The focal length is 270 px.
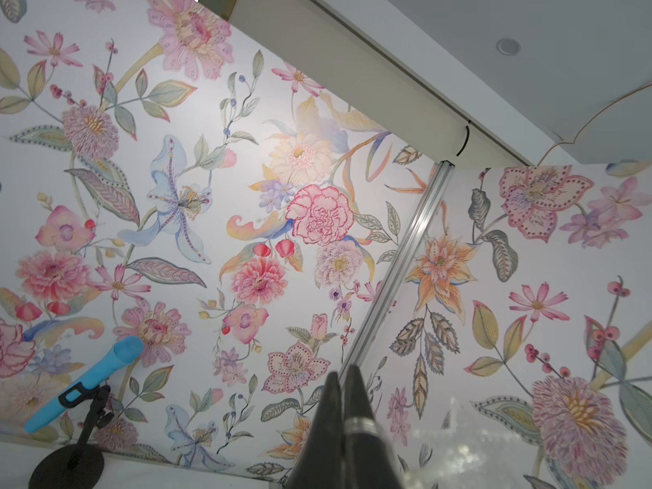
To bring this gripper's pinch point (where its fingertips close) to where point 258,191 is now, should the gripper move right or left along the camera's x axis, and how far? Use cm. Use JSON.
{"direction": "left", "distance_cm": 16.0}

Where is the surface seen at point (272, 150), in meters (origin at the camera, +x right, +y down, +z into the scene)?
(-0.122, -0.201, 0.624)

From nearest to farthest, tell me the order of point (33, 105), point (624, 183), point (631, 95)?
point (624, 183), point (33, 105), point (631, 95)

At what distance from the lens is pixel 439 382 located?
0.505m

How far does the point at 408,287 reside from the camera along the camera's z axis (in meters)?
0.694

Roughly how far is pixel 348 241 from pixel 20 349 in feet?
2.401

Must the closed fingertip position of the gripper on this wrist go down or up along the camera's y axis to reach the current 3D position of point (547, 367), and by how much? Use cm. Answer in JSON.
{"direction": "down", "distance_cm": 10.7}

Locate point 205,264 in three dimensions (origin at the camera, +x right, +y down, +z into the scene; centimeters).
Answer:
(-27.7, 4.1, 64.4)

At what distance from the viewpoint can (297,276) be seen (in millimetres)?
698

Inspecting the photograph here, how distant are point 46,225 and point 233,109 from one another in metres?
0.428

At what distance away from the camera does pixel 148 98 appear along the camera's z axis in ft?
1.824

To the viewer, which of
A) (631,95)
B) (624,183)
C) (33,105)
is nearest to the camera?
(624,183)

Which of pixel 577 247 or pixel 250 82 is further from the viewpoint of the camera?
pixel 250 82

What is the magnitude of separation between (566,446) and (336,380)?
1.330ft

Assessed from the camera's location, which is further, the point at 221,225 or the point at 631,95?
the point at 631,95

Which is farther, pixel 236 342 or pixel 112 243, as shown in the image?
pixel 236 342

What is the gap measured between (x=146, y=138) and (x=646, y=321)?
32.56 inches

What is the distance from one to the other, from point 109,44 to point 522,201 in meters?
0.823

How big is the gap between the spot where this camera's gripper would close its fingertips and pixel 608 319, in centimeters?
40.8

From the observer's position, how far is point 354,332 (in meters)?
0.765

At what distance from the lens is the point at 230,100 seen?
0.586m

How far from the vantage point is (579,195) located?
396 millimetres

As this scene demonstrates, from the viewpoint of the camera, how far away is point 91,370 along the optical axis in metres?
0.558

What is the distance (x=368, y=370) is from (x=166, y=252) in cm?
55.6

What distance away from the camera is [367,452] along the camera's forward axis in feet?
0.206

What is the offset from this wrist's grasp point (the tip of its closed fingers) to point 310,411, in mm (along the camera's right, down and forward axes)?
(-48, 389, 689)

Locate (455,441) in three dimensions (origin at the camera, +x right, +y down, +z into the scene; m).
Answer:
(0.209, 0.295, 0.441)
